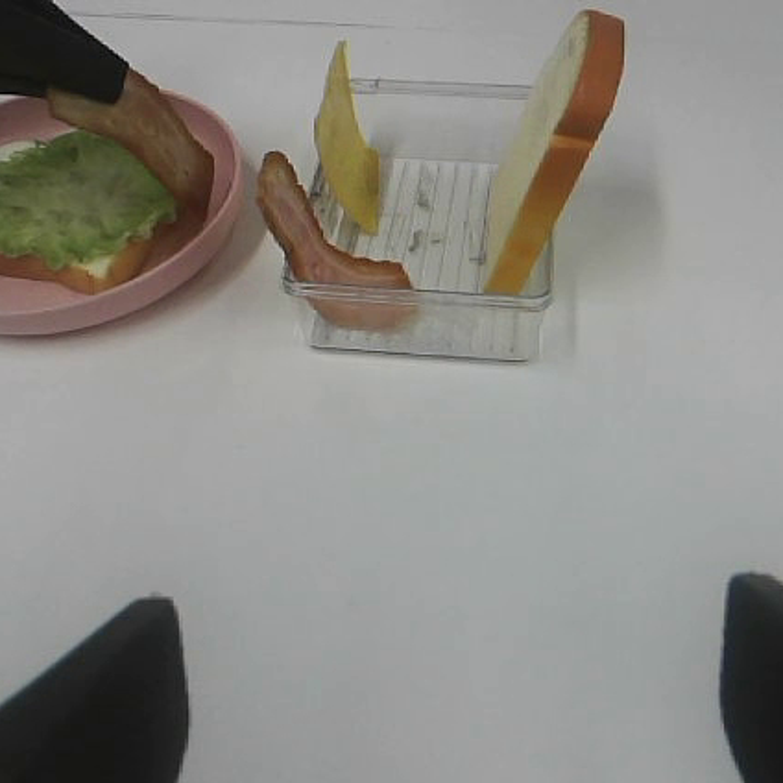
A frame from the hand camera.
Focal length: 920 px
<question>If the bread near (x=573, y=96) stays put and the bacon strip near (x=314, y=259) is nudged so they separate, which way is the bacon strip near (x=314, y=259) nudged, right or left, as the camera sees it?</question>
<answer>left</answer>
<question>If the photo were rotated 90 degrees counterclockwise, would the bread near (x=573, y=96) appear above or below the bacon strip near (x=314, y=259)?</question>
<answer>above</answer>
